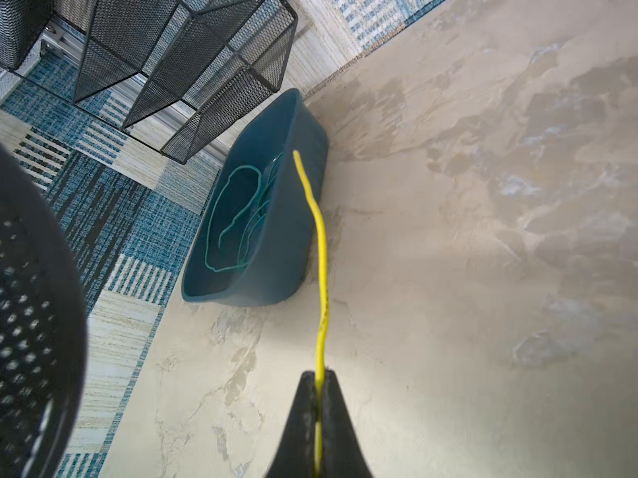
Prompt: Say how much deeper point <480, 343> sits than point <336, 425>. Measure in millimeters.
Response: 79mm

Prompt: Please tell me the depth of point <444, 226> as seen from the camera. Measure in millimeters.
Response: 190mm

Prompt: So how far away from us is point <288, 388> in this picture in millimeters?
Response: 231mm

Prompt: Which is closer: point <161, 411>, point <532, 105>?
Response: Point <532, 105>

Prompt: What's the z-distance of point <523, 128> from the camera in millimeters?
Response: 178mm

Prompt: How far apart, point to point, are point <532, 105> and point <444, 226> in millimeters?
Response: 93mm

